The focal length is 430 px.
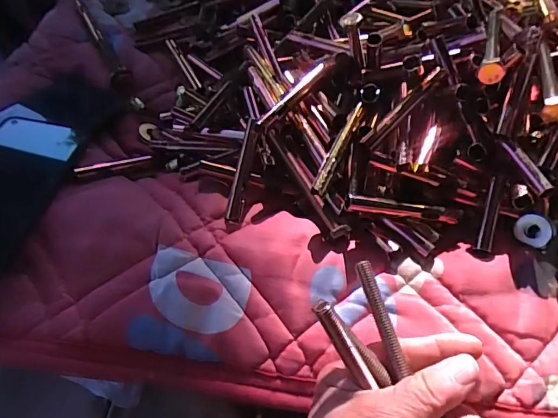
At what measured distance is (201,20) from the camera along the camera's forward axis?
1.629 feet

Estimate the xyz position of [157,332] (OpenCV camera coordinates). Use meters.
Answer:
(-0.078, 0.079, 0.271)

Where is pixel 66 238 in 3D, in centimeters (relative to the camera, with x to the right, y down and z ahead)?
(-14.5, 2.0, 29.0)

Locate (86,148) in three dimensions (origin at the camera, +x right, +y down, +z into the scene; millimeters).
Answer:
(-171, -54, 377)

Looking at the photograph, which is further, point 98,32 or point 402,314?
point 98,32

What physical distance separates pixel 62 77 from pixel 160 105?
0.313 feet

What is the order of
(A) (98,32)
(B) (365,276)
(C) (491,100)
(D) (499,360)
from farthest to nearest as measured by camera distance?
(A) (98,32) → (C) (491,100) → (D) (499,360) → (B) (365,276)

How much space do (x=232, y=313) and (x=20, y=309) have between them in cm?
13.8

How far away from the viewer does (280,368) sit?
28.0cm

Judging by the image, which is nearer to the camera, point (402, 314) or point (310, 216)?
point (402, 314)

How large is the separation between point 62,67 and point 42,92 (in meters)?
0.05

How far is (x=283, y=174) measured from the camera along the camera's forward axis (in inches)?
13.21

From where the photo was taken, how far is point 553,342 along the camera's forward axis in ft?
0.90

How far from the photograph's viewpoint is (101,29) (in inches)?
18.76

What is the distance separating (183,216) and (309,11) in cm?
24.0

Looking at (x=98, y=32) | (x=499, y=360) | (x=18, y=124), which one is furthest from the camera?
(x=98, y=32)

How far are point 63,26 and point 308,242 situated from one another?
385 millimetres

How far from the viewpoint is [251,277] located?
11.63 inches

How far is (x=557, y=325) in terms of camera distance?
27.8cm

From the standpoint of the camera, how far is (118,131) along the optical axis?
40.5 cm

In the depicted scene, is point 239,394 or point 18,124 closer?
point 239,394

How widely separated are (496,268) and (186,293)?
21.0 centimetres

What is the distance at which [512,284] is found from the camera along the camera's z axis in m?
0.29
